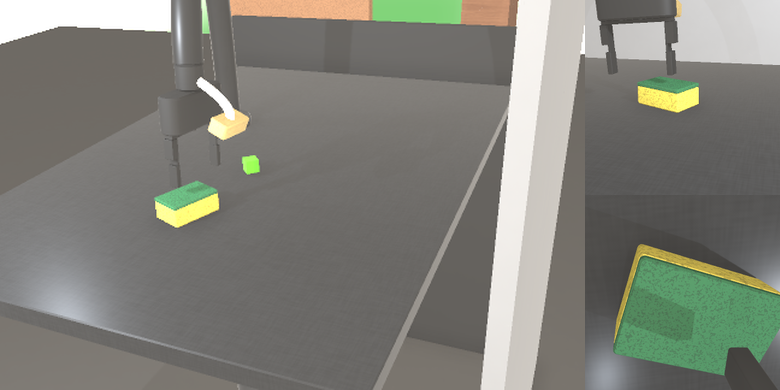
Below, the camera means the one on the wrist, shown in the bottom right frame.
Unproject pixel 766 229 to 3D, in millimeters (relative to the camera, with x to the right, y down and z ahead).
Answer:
(51, -39, 146)

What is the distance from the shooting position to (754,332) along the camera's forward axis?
0.423 feet

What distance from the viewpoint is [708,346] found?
0.415 ft

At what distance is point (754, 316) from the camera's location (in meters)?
0.125

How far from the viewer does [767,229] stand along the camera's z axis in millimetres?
146

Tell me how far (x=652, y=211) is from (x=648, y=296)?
0.171 ft

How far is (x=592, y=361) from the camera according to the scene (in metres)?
0.157

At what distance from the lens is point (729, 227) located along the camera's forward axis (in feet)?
0.461

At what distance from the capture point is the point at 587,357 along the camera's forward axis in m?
0.155

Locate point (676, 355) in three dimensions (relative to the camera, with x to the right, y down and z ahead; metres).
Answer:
(-0.004, 0.035, 0.125)

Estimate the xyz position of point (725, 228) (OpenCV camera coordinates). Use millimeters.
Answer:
(25, -39, 140)

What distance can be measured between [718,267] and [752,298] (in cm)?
3.3

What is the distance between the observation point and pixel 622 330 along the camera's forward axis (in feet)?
0.366

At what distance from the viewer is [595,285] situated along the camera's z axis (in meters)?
0.136
